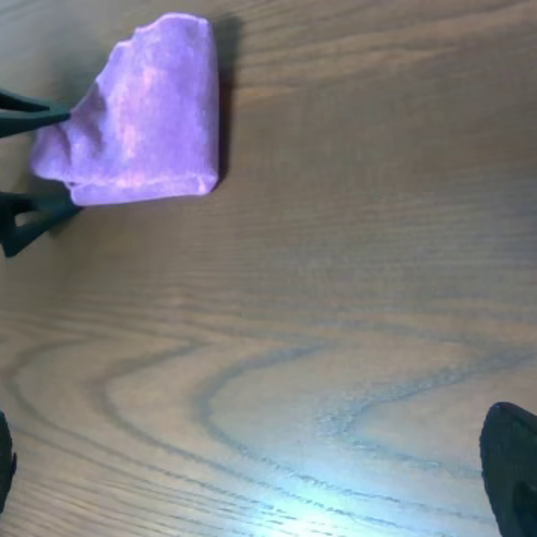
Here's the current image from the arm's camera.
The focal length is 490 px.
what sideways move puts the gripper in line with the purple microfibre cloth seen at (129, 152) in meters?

left by 0.083

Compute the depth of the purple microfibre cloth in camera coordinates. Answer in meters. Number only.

0.366

